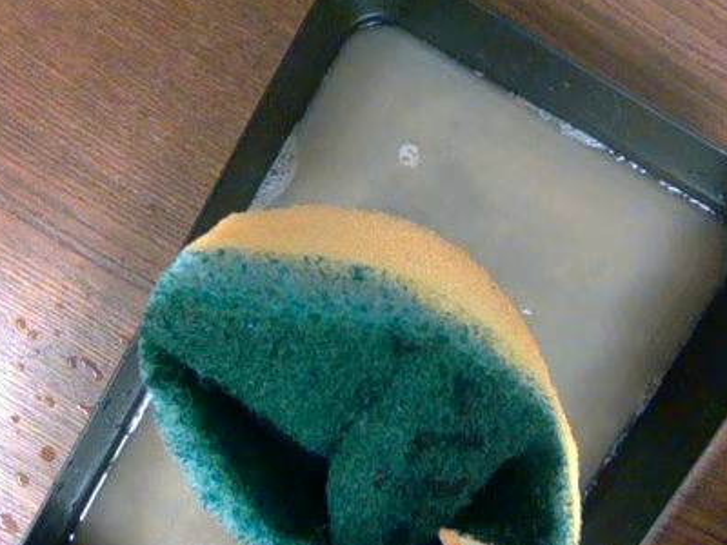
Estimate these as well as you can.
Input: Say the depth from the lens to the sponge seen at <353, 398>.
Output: 6.6 centimetres
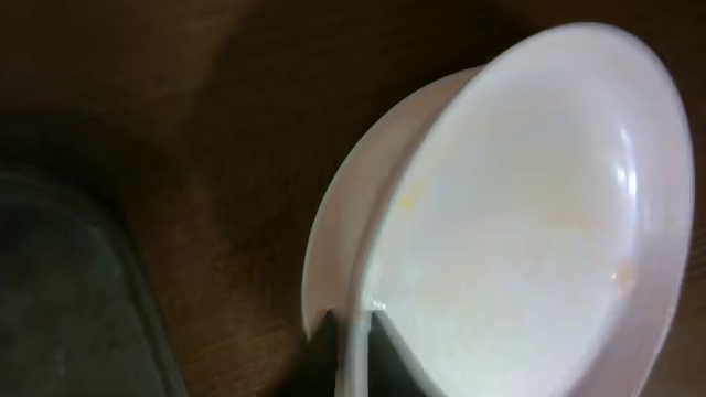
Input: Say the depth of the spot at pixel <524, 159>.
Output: 14.3 centimetres
